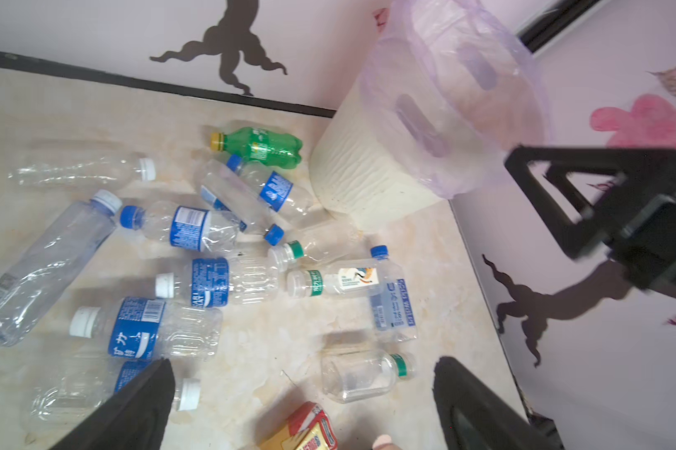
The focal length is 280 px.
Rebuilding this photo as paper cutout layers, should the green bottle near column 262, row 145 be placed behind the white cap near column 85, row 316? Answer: Yes
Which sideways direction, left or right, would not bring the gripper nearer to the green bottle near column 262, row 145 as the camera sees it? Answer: Right
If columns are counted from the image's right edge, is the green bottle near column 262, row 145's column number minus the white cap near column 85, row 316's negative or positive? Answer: Negative
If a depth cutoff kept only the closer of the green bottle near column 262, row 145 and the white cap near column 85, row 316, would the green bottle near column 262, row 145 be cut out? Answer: Yes
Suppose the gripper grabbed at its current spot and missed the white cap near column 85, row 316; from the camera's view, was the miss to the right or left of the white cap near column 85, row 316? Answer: Right
